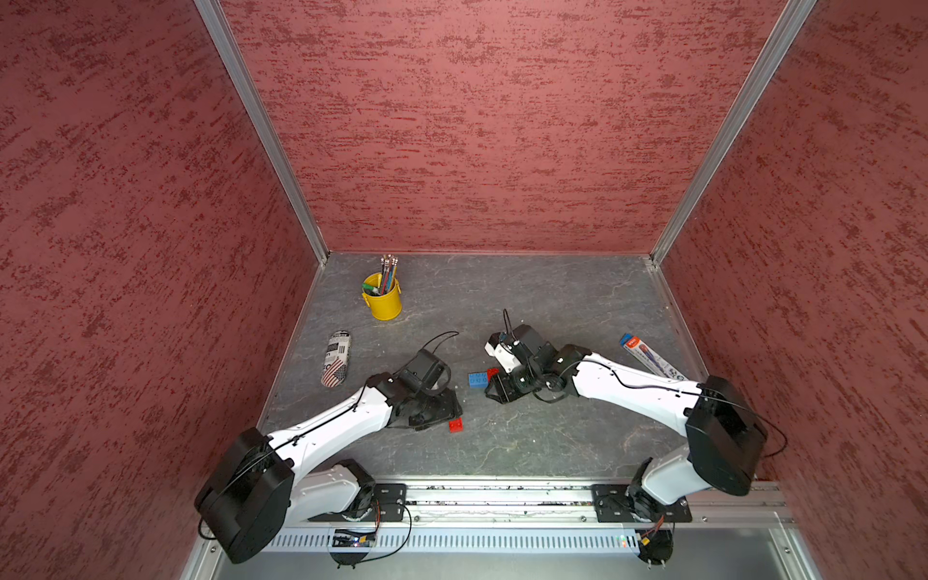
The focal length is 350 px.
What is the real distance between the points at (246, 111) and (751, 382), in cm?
139.9
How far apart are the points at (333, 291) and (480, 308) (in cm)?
48.3
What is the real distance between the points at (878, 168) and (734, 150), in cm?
36.4
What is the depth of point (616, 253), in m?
1.261
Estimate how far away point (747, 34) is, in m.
0.763
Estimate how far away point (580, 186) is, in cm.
104.8
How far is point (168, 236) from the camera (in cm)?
63.8
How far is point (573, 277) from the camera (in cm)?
118.2
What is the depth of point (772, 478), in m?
0.796
